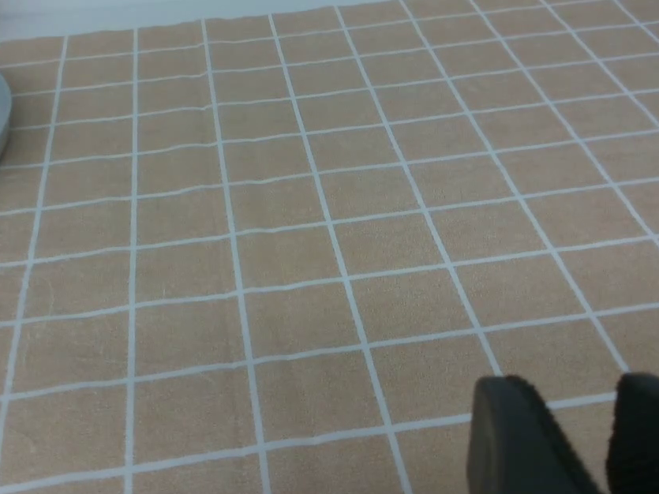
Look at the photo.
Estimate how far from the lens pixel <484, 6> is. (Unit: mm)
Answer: Around 519 millimetres.
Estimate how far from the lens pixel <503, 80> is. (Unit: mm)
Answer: Around 445 millimetres.
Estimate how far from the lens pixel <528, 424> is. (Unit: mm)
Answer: Around 96 millimetres.
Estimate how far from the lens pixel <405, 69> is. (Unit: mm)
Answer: Around 457 millimetres.
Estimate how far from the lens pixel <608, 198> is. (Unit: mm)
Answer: Around 362 millimetres.
